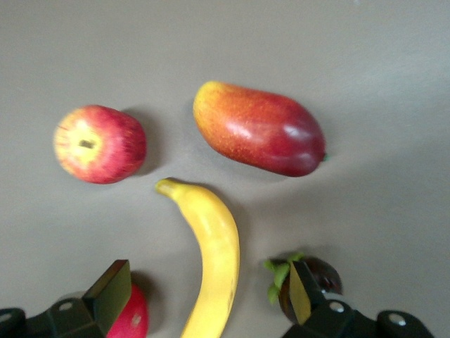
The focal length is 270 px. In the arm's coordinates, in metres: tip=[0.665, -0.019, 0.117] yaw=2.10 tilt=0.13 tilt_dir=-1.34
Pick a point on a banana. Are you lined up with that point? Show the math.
Banana: pixel (207, 214)
Spot straight below the gripper: (227, 236)
Gap right in the image ≈ -0.019 m
Gap up in the image ≈ 0.019 m
Image right, in the arm's axes = (cos(yaw), sin(yaw)) = (cos(2.10), sin(2.10)) = (-0.505, 0.863)
Image up, in the arm's axes = (-sin(yaw), cos(yaw)) = (-0.863, -0.505)
Move = gap right × image right + gap up × image up = -0.019 × (-0.505, 0.863) + 0.019 × (-0.863, -0.505) = (-0.007, -0.026) m
Goal = tip + move = (0.665, -0.019) + (-0.007, -0.026) = (0.658, -0.045) m
Distance to move = √((-0.007)² + (-0.026)²) = 0.027 m
Lined up (within 0.02 m)? 0.027 ≥ 0.02, so no
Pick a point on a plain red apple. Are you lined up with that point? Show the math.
Plain red apple: pixel (99, 141)
Spot straight below the gripper: (227, 236)
Gap right in the image ≈ -0.100 m
Gap up in the image ≈ 0.087 m
Image right, in the arm's axes = (cos(yaw), sin(yaw)) = (cos(2.10), sin(2.10)) = (-0.505, 0.863)
Image up, in the arm's axes = (-sin(yaw), cos(yaw)) = (-0.863, -0.505)
Move = gap right × image right + gap up × image up = -0.100 × (-0.505, 0.863) + 0.087 × (-0.863, -0.505) = (-0.025, -0.130) m
Goal = tip + move = (0.665, -0.019) + (-0.025, -0.130) = (0.640, -0.149) m
Distance to move = √((-0.025)² + (-0.130)²) = 0.132 m
Lined up (within 0.02 m)? 0.132 ≥ 0.02, so no
